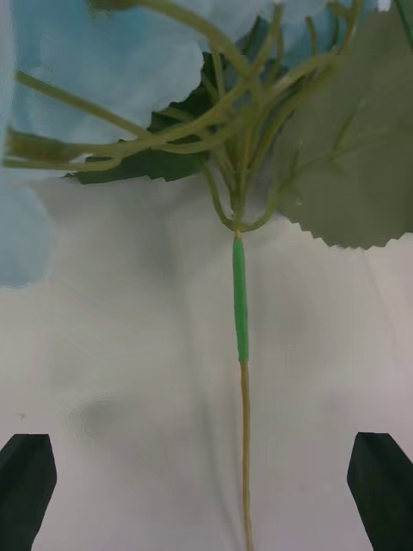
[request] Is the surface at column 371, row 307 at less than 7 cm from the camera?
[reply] no
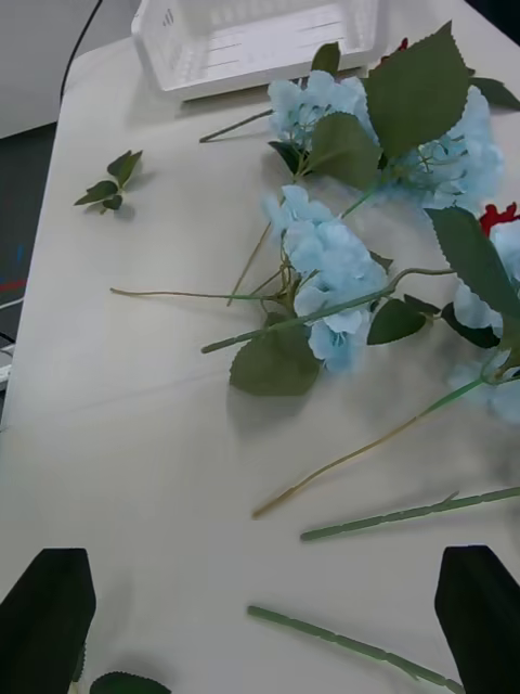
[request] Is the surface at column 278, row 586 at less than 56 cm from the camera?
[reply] yes
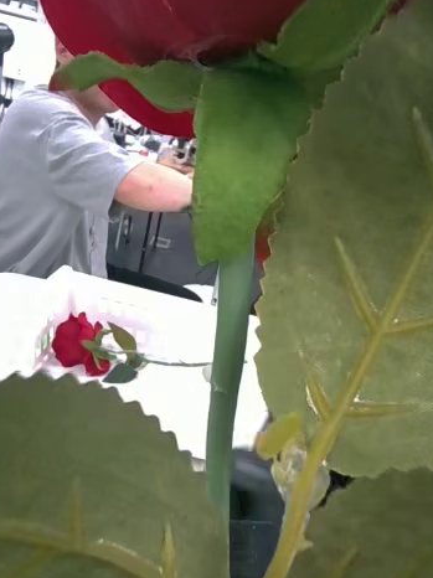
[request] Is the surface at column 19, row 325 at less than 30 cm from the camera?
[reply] no
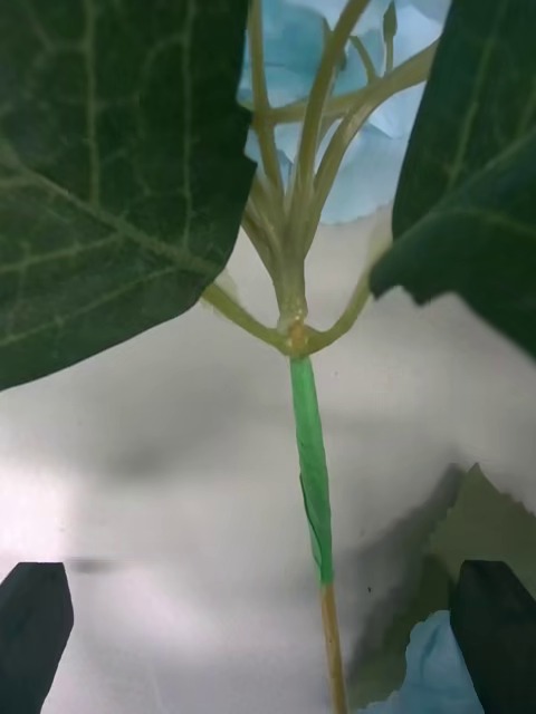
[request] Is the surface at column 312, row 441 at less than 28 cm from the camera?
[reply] yes
